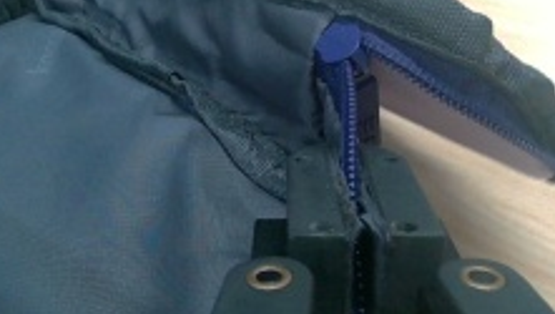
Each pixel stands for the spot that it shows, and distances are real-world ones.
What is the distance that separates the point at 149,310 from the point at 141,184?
47mm

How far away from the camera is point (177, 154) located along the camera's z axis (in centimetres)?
19.9

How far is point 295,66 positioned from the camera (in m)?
0.178

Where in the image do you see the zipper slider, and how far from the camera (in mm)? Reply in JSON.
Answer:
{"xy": [342, 46], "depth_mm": 163}

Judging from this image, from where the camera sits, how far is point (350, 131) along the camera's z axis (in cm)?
12.6

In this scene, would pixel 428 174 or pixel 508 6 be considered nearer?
pixel 428 174

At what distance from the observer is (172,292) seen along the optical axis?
167 mm

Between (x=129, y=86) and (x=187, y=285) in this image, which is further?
(x=129, y=86)

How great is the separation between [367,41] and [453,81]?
0.090 feet

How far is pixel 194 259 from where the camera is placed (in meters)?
0.172

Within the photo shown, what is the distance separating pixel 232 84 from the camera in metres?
0.200

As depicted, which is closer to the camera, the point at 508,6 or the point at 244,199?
the point at 244,199

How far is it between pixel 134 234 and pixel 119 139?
4.3 cm

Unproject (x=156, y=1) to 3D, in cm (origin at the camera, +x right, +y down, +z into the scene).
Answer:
(-4.6, -6.0, 21.1)

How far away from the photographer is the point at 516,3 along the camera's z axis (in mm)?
298

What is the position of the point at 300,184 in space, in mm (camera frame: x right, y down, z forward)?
(4, 5, 96)

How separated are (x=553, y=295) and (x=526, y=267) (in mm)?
13

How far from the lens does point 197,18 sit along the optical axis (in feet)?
0.657
